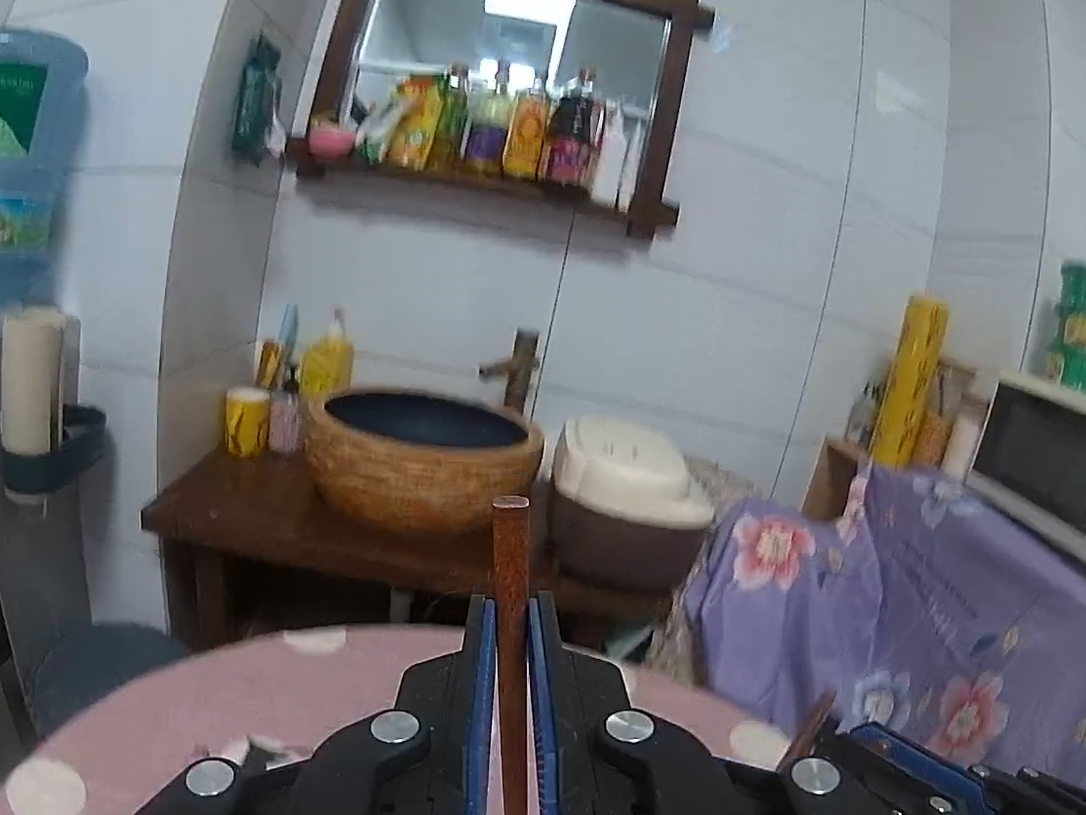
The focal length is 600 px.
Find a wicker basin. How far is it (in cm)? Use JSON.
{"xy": [415, 462], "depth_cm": 78.7}
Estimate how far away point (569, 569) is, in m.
0.837
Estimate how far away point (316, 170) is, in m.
1.027
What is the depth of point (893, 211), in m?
1.111
